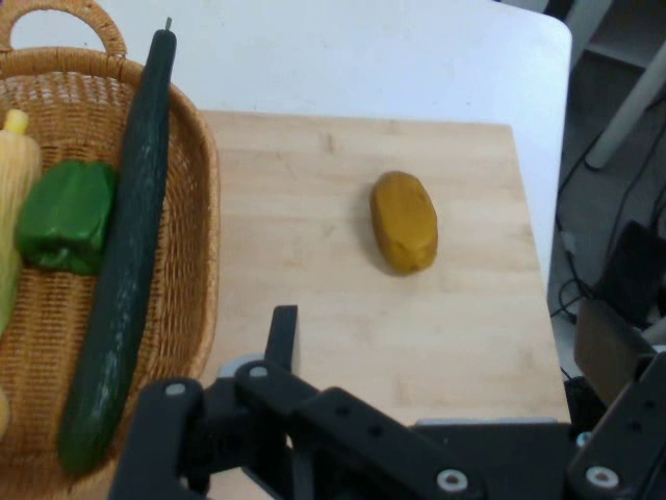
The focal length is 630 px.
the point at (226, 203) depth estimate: 0.567 m.
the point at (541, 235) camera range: 0.612 m.
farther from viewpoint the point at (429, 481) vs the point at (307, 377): The point at (307, 377).
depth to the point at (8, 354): 0.475 m.
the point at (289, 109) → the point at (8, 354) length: 0.347 m.
